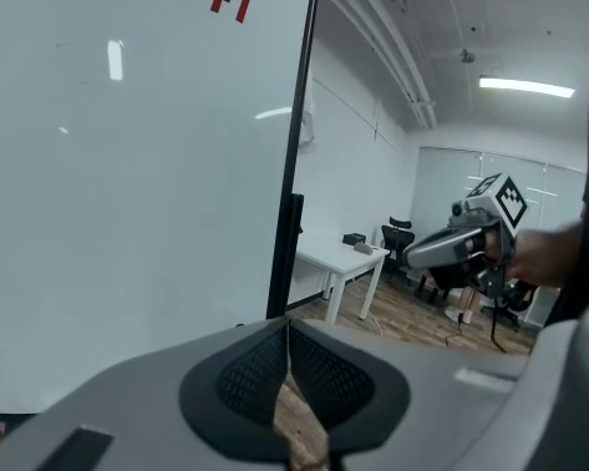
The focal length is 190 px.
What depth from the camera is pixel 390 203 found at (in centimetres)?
295.8

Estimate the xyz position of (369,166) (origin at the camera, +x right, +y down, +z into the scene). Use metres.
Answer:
(0.963, -0.874, 2.242)

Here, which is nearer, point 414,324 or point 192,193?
point 192,193

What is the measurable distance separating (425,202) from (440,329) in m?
2.185

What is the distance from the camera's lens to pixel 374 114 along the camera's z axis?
2.110 m

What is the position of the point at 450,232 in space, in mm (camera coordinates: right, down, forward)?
(221, -2, 228)

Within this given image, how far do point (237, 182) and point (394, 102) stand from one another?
3.508 metres

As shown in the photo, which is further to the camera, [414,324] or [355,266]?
[414,324]

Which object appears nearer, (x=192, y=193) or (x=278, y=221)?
(x=192, y=193)

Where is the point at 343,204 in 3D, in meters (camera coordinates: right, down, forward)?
(0.533, -0.331, 2.013)

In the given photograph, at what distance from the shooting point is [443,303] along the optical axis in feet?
7.593

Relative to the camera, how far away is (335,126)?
165.4 cm

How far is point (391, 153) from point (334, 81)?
5.399 feet

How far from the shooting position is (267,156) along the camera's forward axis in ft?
0.796

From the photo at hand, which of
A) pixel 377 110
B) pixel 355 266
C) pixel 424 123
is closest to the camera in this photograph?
pixel 355 266

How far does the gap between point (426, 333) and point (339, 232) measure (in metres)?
1.461

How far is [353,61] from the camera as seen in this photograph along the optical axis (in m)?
1.622

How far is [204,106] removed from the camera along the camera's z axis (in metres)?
0.166

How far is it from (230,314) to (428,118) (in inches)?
154.46

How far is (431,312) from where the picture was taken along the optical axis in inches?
82.45

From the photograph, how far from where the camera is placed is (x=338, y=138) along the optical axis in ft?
5.632

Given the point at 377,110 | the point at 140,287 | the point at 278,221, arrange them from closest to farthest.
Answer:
the point at 140,287
the point at 278,221
the point at 377,110

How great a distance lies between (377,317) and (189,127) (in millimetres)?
2264
